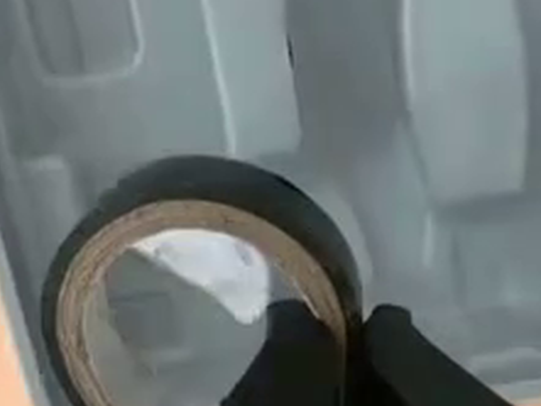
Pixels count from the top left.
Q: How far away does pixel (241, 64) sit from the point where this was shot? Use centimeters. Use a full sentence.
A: Pixel (241, 64) is at a depth of 14.1 cm.
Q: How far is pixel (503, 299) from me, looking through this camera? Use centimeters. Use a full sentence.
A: The camera sees pixel (503, 299) at a depth of 15.3 cm.
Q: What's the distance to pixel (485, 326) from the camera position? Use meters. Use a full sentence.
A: Pixel (485, 326) sits 0.154 m from the camera.
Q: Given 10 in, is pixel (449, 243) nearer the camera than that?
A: Yes.
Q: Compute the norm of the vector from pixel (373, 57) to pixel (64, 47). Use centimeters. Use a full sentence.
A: The 3D distance between pixel (373, 57) and pixel (64, 47) comes to 5.4 cm.
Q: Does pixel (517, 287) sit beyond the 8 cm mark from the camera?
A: Yes.
